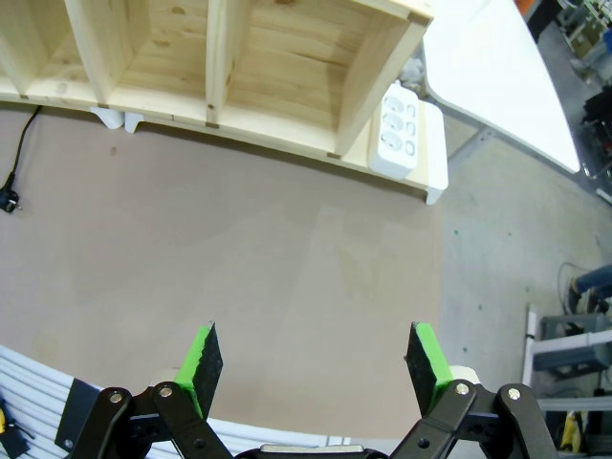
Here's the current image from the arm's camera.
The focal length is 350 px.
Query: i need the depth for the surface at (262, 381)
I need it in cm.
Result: 44.9
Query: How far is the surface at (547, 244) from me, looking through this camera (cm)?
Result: 194.1
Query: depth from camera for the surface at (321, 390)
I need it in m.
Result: 0.463
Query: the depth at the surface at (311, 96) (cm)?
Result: 53.7
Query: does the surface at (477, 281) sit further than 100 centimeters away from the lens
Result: yes
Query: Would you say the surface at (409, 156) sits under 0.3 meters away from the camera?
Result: no
